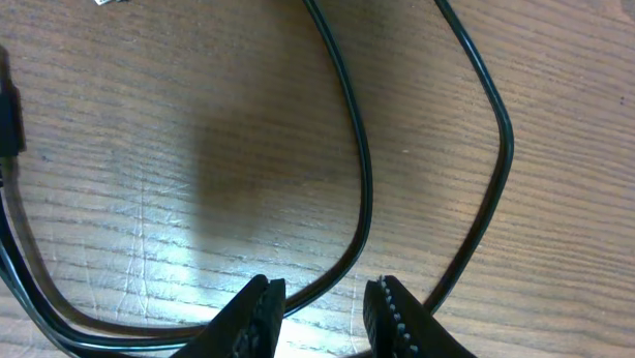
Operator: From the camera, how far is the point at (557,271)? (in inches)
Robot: Somewhere near 6.4in.
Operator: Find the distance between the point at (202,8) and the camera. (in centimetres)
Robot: I'd estimate 12.2cm.
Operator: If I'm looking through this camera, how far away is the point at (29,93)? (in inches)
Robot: 4.5in from the camera.
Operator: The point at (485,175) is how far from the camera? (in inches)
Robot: The point at (485,175) sits about 5.9in away.
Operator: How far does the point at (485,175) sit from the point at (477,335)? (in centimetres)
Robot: They're about 7.7cm apart.
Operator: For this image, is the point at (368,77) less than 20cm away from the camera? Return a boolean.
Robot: True
